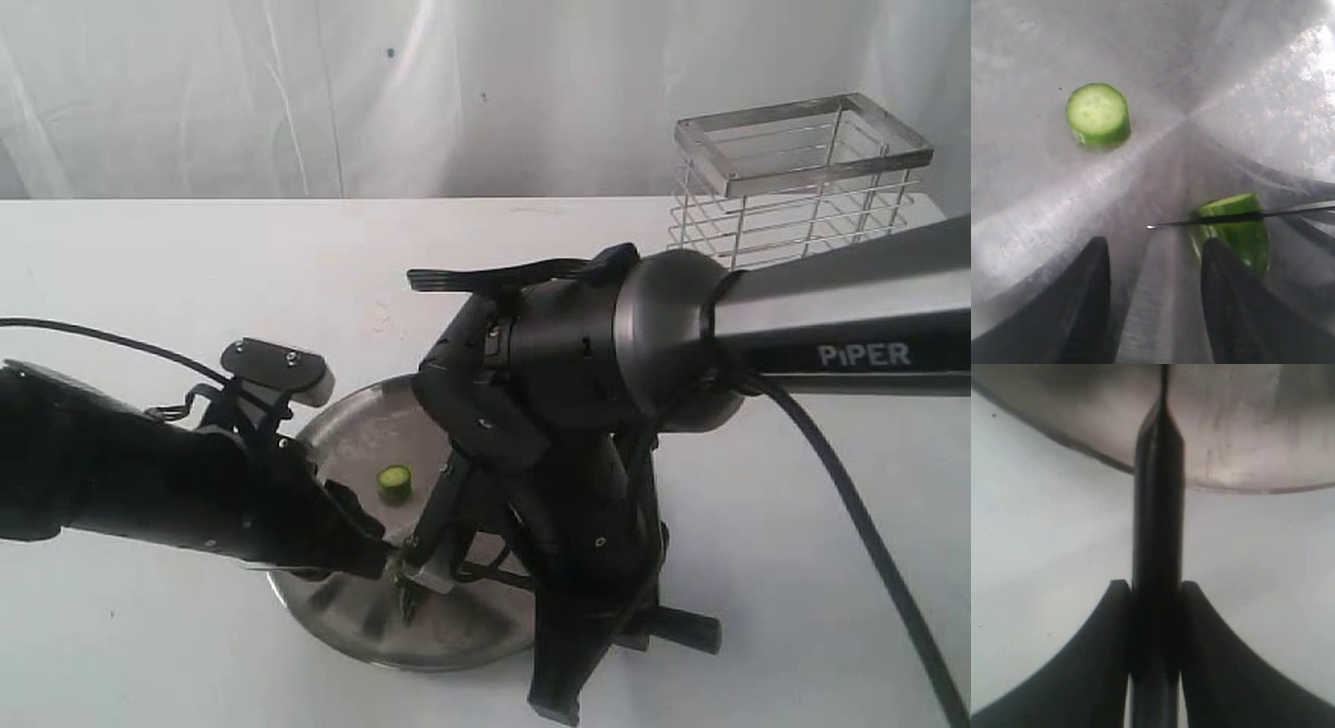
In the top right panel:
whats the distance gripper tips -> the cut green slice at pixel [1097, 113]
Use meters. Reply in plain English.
Straight-line range from the fingertips to the cut green slice at pixel [1097, 113]: 0.07 m.

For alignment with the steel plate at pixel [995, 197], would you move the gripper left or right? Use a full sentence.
To bring the tool in line with the steel plate at pixel [995, 197], nudge it left.

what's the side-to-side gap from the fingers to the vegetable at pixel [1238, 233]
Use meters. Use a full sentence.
The side offset from the fingertips to the vegetable at pixel [1238, 233] works out to 0.03 m to the right.

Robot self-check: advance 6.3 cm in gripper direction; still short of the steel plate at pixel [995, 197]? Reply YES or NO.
NO

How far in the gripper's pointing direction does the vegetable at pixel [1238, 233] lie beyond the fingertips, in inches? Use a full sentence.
Counting only the direction the gripper points, the vegetable at pixel [1238, 233] is ahead of the jaw tips by 1 in.

